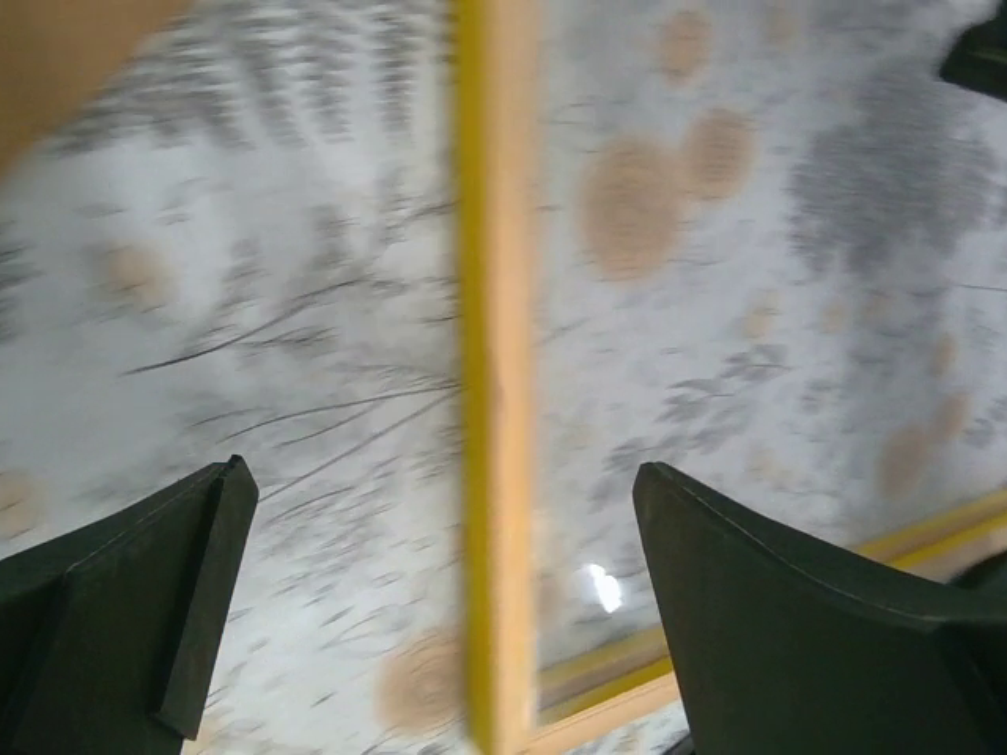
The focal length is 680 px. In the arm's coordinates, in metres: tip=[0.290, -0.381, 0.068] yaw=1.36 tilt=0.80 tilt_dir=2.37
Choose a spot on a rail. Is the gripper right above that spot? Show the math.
Rail: pixel (496, 395)
Spot straight below the gripper: (354, 413)
Gap right in the image ≈ 0.036 m
Gap up in the image ≈ 0.005 m
Image right, in the arm's axes = (cos(yaw), sin(yaw)) = (cos(1.36), sin(1.36)) = (0.209, 0.978)
Image up, in the arm's axes = (-sin(yaw), cos(yaw)) = (-0.978, 0.209)
Move = gap right × image right + gap up × image up = 0.036 × (0.209, 0.978) + 0.005 × (-0.978, 0.209) = (0.003, 0.036) m
Goal = tip + move = (0.290, -0.381) + (0.003, 0.036) = (0.293, -0.345) m
Distance to move = √(0.003² + 0.036²) = 0.036 m
Lined up (within 0.02 m)? 0.036 ≥ 0.02, so no
